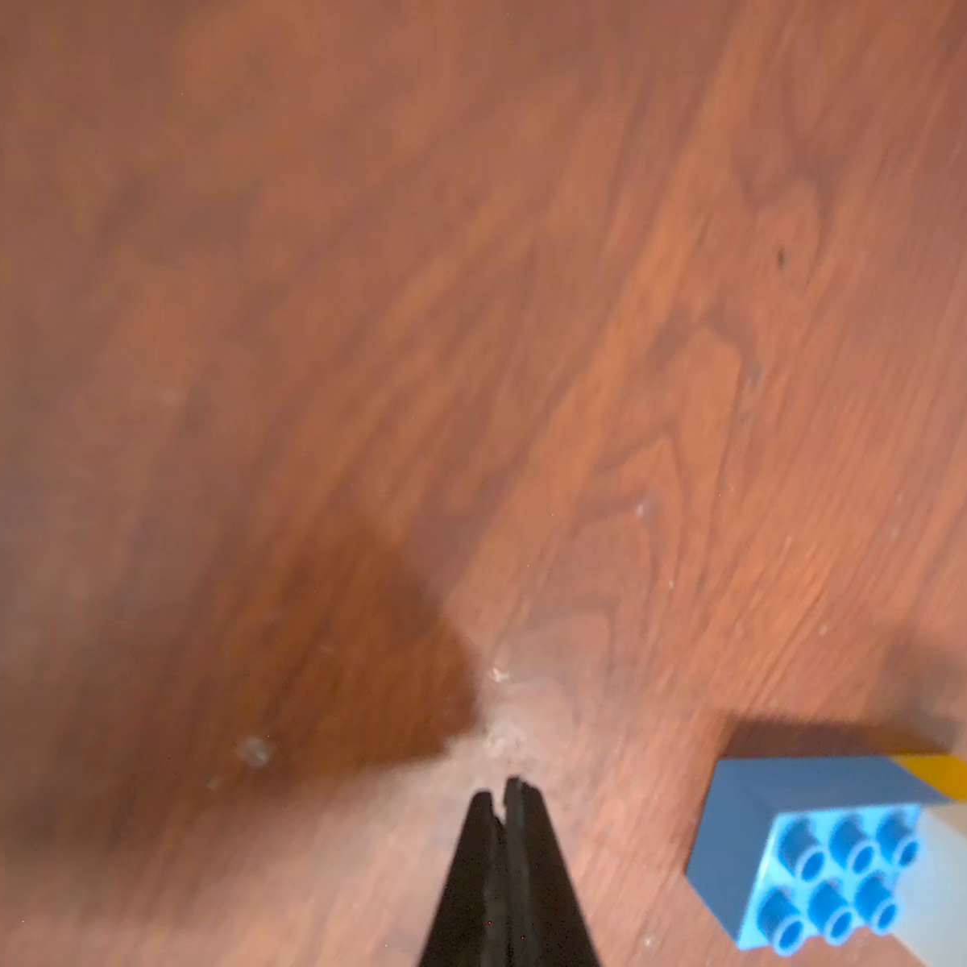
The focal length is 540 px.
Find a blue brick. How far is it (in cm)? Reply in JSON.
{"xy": [807, 840], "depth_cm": 11.8}
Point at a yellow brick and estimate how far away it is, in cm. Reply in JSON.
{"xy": [948, 774], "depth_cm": 15.2}
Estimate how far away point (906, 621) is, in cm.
14.6
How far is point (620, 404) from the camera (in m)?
0.104
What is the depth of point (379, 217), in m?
0.083
